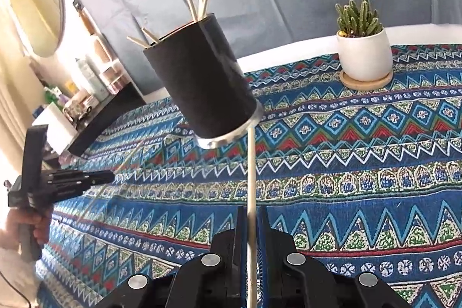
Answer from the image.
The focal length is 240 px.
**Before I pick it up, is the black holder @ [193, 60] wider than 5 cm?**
yes

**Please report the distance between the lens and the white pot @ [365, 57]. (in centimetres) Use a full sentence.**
In this image, the depth of the white pot @ [365, 57] is roughly 25.2 cm.

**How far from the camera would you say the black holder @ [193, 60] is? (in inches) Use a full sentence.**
Along the camera's viewing axis, the black holder @ [193, 60] is 10.0 in out.

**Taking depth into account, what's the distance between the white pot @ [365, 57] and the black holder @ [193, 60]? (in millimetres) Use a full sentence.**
The direct distance between the white pot @ [365, 57] and the black holder @ [193, 60] works out to 213 mm.

